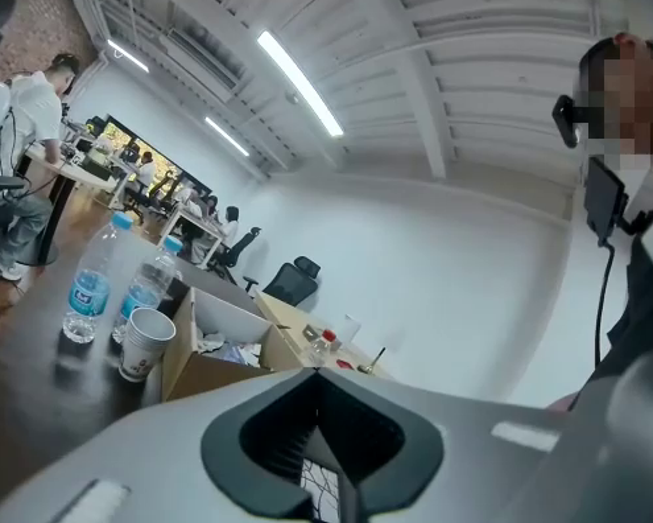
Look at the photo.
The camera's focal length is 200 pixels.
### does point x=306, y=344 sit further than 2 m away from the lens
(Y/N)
N

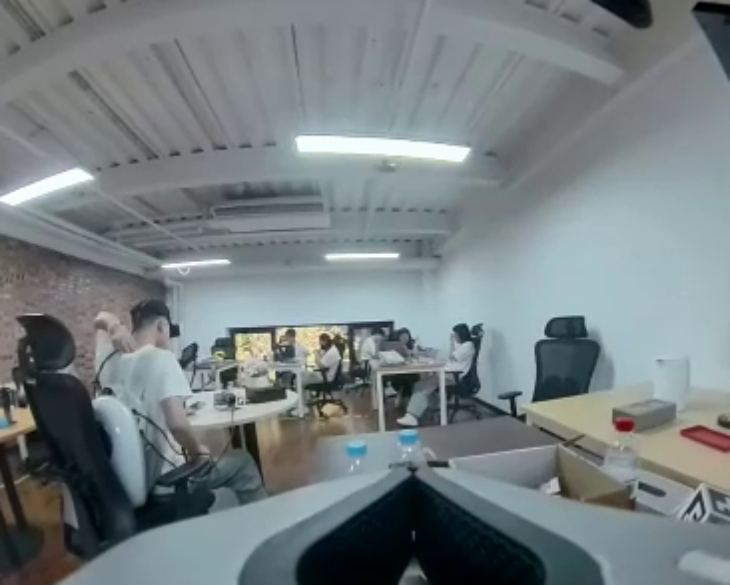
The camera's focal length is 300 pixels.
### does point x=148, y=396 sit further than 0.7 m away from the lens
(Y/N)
Y

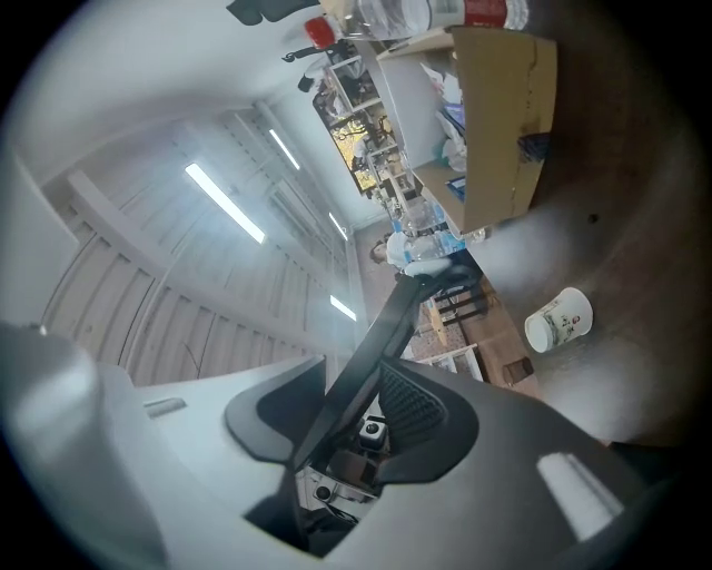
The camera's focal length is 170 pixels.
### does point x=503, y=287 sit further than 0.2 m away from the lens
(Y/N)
Y

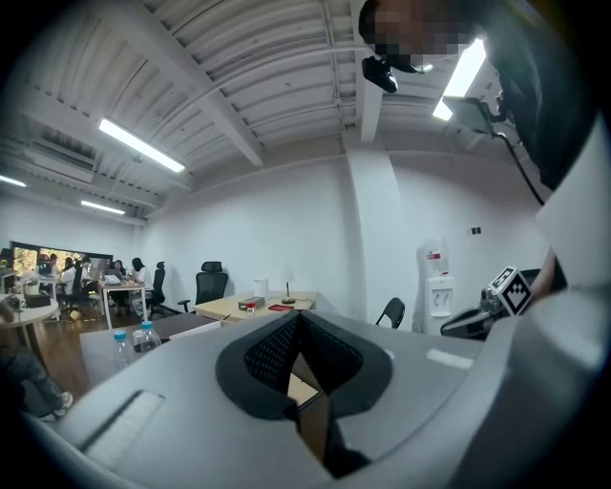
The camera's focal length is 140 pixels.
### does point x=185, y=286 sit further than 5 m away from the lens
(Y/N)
N

